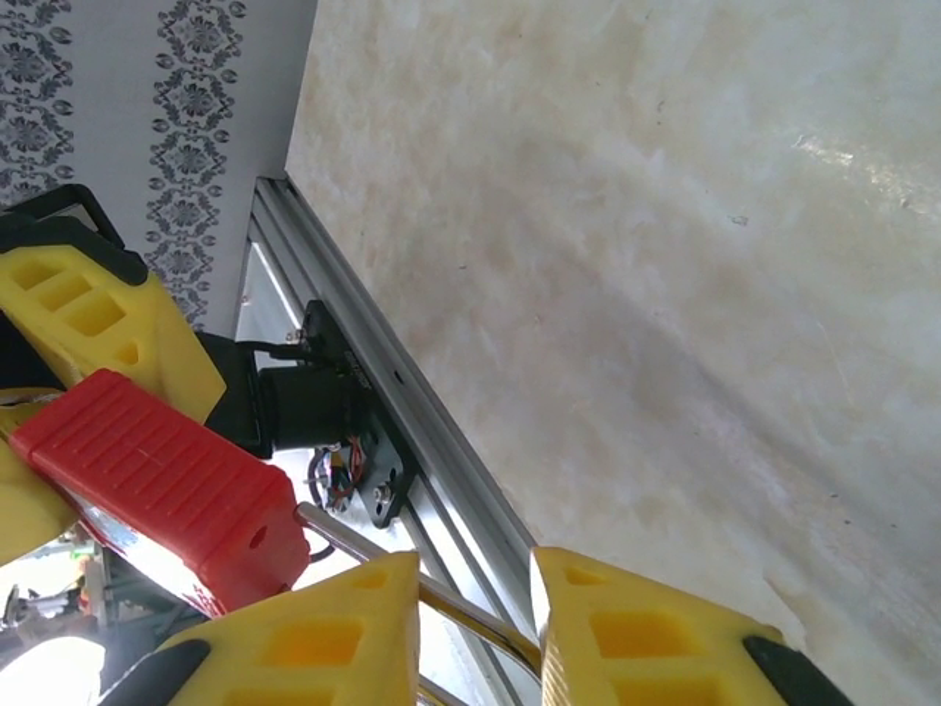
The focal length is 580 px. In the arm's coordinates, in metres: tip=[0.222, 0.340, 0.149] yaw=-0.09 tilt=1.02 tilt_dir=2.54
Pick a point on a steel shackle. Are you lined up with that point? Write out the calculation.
Steel shackle: at (440, 596)
Spot straight below the gripper: (846, 471)
Error right in the picture: about 0.000 m
Error up in the picture: about -0.001 m
Picture right, in the arm's axes = (cos(yaw), sin(yaw)) = (cos(-0.09), sin(-0.09)) = (0.996, -0.090)
Picture up, in the arm's axes = (-sin(yaw), cos(yaw)) = (0.090, 0.996)
Move = error right * picture right + error up * picture up = 0.000 * (0.996, -0.090) + (-0.001) * (0.090, 0.996) = (0.000, -0.001) m
Target = tip + move = (0.222, 0.340) + (0.000, -0.001) = (0.222, 0.339) m
Distance to move = sqrt(0.000^2 + (-0.001)^2) = 0.001 m
Lined up (within 0.02 m)? 0.001 < 0.02, so yes
